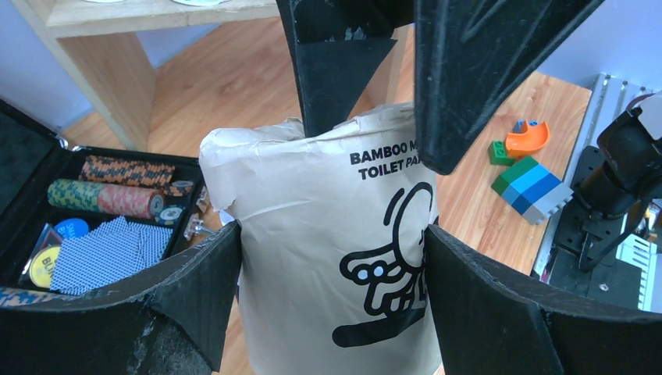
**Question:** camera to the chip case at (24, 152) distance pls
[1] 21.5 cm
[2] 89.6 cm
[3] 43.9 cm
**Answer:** 3

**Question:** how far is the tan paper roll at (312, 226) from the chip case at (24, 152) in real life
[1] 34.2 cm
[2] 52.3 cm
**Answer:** 2

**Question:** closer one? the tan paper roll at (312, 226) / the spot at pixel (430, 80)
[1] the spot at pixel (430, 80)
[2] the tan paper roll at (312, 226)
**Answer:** 1

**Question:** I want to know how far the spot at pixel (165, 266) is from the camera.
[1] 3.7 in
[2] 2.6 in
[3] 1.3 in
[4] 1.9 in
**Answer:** 1

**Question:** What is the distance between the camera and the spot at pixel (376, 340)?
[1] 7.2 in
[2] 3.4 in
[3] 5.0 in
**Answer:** 3

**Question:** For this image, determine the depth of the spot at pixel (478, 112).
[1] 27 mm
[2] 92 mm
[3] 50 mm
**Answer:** 2

